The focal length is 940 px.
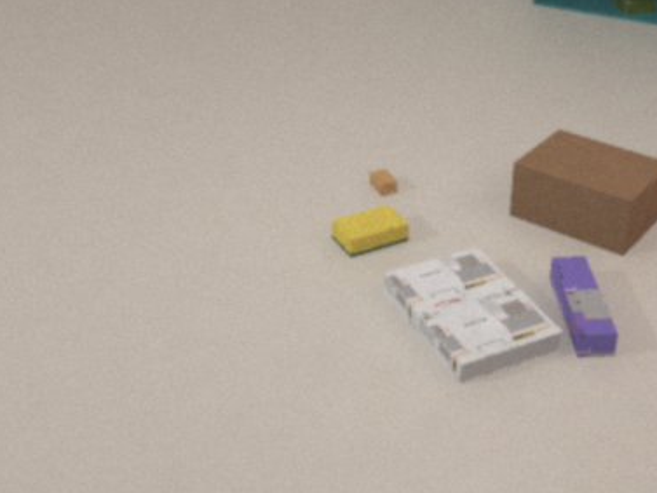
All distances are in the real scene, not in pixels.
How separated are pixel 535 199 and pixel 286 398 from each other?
21.11 inches

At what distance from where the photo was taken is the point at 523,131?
1.74 m

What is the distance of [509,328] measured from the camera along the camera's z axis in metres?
1.20

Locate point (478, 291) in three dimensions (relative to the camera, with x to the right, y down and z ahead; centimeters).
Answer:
(20.4, 6.2, 127.2)

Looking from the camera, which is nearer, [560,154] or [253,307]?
[253,307]

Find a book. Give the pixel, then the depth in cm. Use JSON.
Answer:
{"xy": [471, 314], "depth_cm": 123.1}

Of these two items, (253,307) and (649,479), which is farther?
(253,307)

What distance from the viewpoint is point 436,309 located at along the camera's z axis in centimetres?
124.3

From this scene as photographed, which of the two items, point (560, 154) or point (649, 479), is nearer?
point (649, 479)

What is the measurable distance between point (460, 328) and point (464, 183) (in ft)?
1.44

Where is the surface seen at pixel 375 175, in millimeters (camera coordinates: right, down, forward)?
(79, -120, 1572)

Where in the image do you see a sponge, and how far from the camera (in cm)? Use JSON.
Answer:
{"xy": [370, 230], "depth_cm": 140.9}

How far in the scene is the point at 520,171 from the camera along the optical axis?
1.44 meters

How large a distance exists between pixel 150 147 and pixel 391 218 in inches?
20.95

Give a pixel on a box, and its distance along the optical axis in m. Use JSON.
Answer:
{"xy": [589, 190], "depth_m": 1.372}

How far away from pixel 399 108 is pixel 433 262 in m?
0.59

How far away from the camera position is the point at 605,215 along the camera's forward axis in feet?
4.50

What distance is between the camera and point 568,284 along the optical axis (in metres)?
1.27

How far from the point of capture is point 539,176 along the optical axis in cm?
142.1

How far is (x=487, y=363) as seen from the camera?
116.8 centimetres
